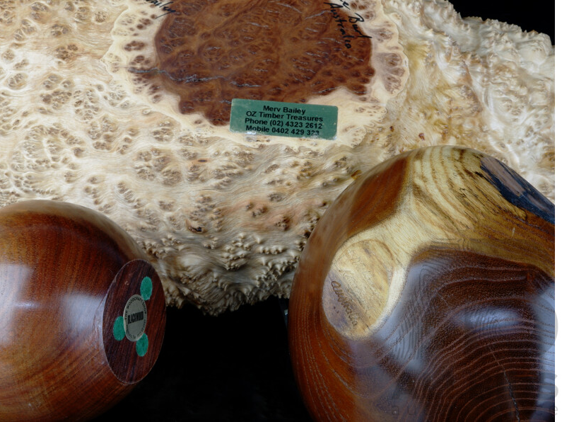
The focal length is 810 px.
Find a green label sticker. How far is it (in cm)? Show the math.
Pixel: (284, 119)
Edges: (230, 115), (337, 122)
Apparent size = √((337 − 230)² + (122 − 115)²) = 107 px
True size ≈ 5.4 cm
Depth = focal length × true size ÷ apparent size = 810 × 5.4 ÷ 107 = 40.9 cm
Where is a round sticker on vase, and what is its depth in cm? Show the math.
Pixel: (135, 318)
Edges: (133, 340), (137, 294)
Apparent size = √((137 − 133)² + (340 − 294)²) = 46 px
True size ≈ 1.9 cm
Depth = focal length × true size ÷ apparent size = 810 × 1.9 ÷ 46 = 33.5 cm
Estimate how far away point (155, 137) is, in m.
0.41
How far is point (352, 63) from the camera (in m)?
0.41
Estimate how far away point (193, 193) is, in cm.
41.1
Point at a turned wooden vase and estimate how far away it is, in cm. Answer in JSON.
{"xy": [27, 311], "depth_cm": 32.6}
